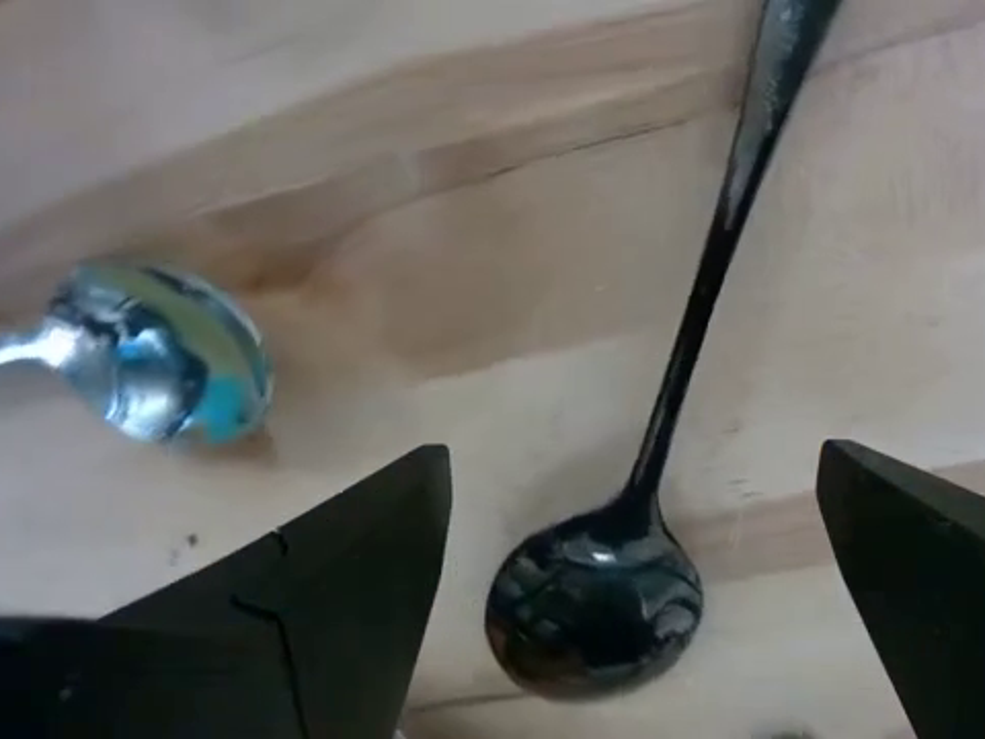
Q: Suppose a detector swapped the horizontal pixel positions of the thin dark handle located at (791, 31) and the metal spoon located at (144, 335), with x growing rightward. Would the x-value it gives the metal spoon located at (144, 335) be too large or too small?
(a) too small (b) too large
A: b
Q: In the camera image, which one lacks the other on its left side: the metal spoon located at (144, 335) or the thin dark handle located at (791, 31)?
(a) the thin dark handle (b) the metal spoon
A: b
